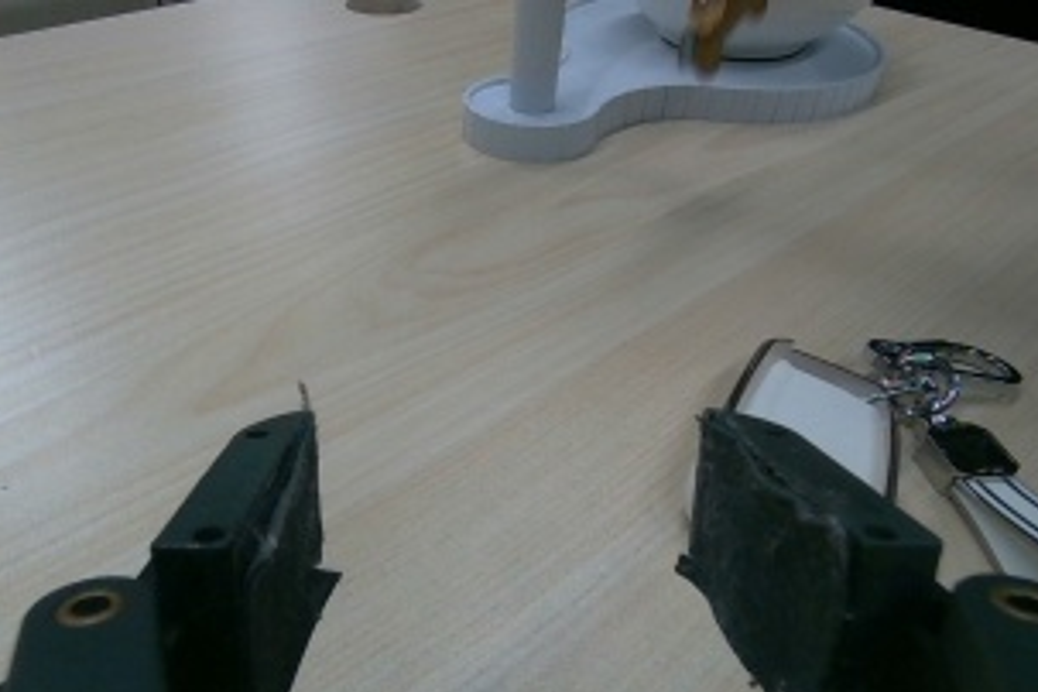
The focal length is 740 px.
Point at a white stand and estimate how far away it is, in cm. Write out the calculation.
Position in the image: (611, 83)
Opposite edges: (488, 80), (878, 80)
Span in the image = 878 − 488 = 390 px
Actual span ≈ 18.6 cm
Distance from the camera = focal length × actual span / span in the image = 740 × 18.6 / 390 = 35.3 cm
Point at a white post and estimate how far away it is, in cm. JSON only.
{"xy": [532, 94], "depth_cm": 30.1}
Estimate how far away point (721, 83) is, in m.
0.33
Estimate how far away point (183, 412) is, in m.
0.19
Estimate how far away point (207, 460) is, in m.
0.18
